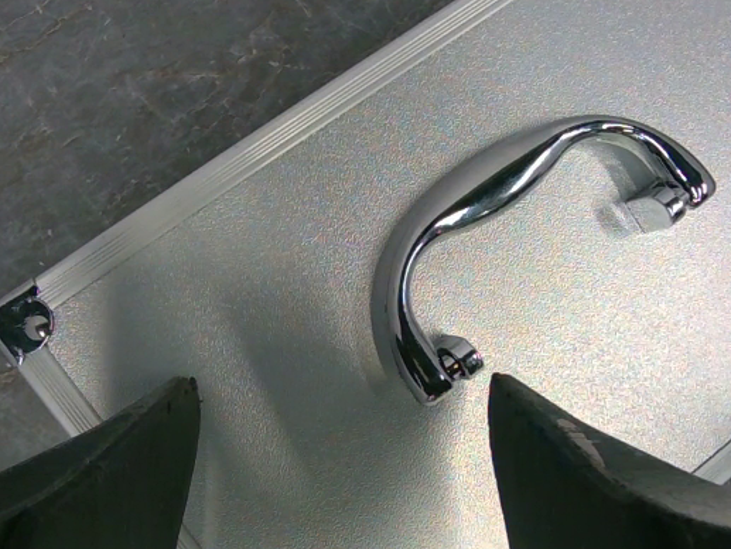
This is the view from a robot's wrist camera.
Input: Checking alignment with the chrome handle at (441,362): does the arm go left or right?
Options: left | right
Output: right
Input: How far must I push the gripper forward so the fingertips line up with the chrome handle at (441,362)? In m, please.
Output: 0.009 m.
